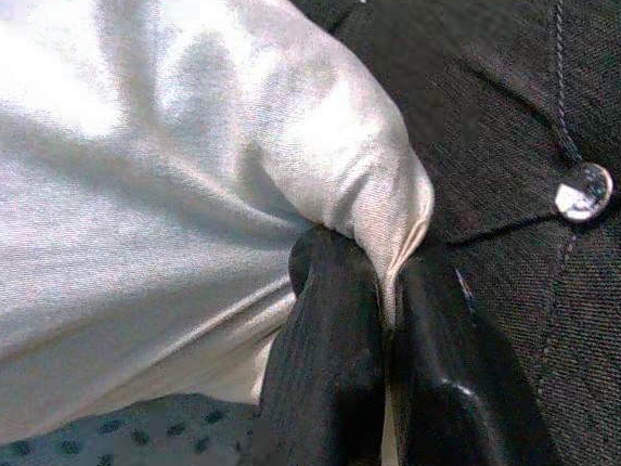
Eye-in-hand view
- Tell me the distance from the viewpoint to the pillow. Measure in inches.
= 3.5
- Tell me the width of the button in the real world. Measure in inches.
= 0.6
